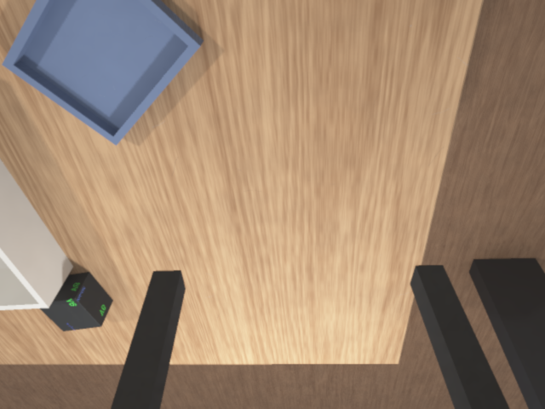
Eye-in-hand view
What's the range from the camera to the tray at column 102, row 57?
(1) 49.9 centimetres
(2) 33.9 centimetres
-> 2
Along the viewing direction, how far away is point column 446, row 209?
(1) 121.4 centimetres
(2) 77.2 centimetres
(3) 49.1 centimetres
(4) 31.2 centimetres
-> 1
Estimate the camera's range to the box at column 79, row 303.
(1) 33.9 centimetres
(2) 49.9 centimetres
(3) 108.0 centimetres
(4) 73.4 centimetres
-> 2
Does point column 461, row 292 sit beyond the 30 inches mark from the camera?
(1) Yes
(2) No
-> 1
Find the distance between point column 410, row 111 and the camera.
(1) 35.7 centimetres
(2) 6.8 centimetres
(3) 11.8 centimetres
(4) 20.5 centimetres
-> 1
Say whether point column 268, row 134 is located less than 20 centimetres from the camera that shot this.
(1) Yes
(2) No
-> 2
